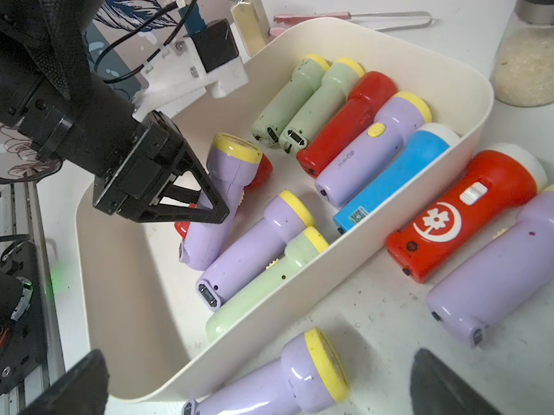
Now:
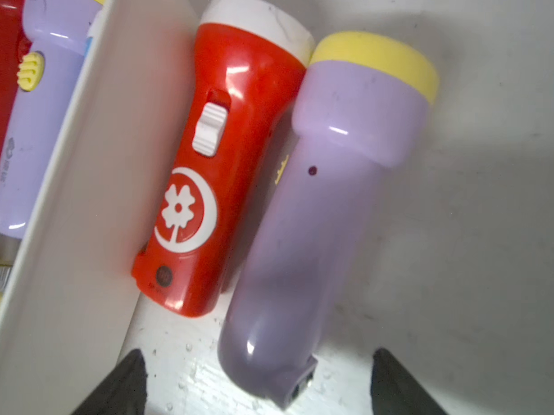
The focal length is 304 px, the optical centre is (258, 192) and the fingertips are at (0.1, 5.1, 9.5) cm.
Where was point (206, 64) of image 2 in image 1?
[485, 166]
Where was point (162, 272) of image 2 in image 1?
[411, 244]
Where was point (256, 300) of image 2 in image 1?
[473, 280]
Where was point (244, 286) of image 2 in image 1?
[465, 271]
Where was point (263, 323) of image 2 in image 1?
[472, 290]
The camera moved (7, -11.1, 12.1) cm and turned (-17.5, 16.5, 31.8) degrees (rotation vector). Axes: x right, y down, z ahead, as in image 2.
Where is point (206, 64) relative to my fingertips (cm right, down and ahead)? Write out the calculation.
In image 1: (485, 166)
Lens distortion: small
With the camera's turn undone = (485, 166) rotated by (17.5, -16.5, -31.8) degrees = (323, -12)
Shift in x = 323 − 206 = 117 px
Pixels from centre = 323 − 258 = 65 px
Depth = (focal length × move right − pixels from centre × move ahead) / shift = (304 × 7 − 65 × 12.1) / 117 = (2128 − 786.5) / 117 = 1341.5 / 117 = 11.5 cm
Right of the camera ≈ -2.0 cm
Down from the camera ≈ -4.5 cm
Offset = (right, down, depth) − fingertips = (-2.0, -4.5, 11.5) − (0.1, 5.1, 9.5) = (-2.1, -9.6, 2.0) cm
Between the fingers? no
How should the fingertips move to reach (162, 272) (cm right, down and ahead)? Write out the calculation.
In image 1: (411, 244)
Lens distortion: small
With the camera's turn undone = (411, 244) rotated by (17.5, -16.5, -31.8) degrees = (298, 94)
Shift in y = 94 − 272 = -178 px
Pixels from centre = 94 − 192 = -98 px
Depth = (focal length × move down − pixels from centre × move ahead) / shift = (304 × (-11.1) − (-98) × 12.1) / (-178) = (-3374.4 − (-1185.8)) / (-178) = -2188.6 / (-178) = 12.3 cm
Right of the camera ≈ -3.9 cm
Down from the camera ≈ 3.0 cm
Offset = (right, down, depth) − fingertips = (-3.9, 3.0, 12.3) − (0.1, 5.1, 9.5) = (-4.0, -2.1, 2.8) cm
Between the fingers? no
